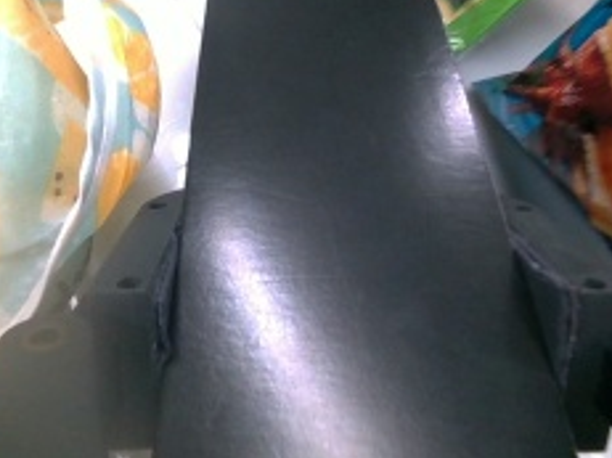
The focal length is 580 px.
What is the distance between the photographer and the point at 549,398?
2.64 inches

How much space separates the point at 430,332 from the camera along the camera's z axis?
0.072 m

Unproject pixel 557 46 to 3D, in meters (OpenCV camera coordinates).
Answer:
(0.065, -0.047, 0.149)

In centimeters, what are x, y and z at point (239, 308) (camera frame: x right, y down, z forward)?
(-0.8, 1.0, 7.2)

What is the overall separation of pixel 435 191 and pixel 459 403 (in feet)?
0.106

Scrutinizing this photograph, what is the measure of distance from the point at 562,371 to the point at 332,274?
30mm

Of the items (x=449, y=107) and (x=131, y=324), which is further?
(x=449, y=107)

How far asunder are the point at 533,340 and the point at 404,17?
0.072 meters

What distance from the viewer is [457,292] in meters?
0.077

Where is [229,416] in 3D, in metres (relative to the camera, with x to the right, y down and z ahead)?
(-0.008, 0.021, 0.064)

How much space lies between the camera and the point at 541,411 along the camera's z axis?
0.066 metres

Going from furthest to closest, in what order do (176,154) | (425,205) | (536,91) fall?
(176,154) > (536,91) > (425,205)

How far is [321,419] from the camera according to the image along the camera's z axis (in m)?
0.065

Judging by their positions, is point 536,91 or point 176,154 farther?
point 176,154

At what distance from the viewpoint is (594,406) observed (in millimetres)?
71

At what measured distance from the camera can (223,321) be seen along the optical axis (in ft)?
0.234

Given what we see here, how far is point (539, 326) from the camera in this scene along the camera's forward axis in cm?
7.4

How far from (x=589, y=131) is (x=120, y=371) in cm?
11.8

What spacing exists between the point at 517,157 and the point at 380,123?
0.090 metres

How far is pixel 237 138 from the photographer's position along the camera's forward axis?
0.090m

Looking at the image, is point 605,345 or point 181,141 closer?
point 605,345

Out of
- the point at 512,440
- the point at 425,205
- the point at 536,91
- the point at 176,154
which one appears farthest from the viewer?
the point at 176,154
